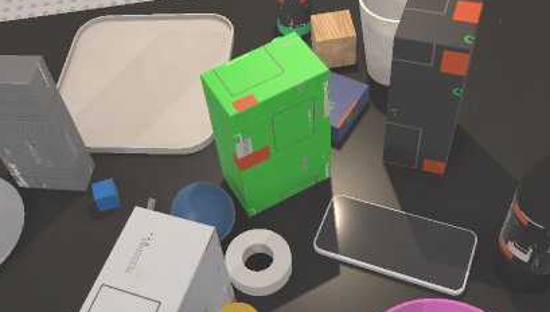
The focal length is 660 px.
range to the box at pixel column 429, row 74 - 24.6 inches
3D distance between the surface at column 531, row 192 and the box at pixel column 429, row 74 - 5.7 inches
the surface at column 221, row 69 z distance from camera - 24.5 inches
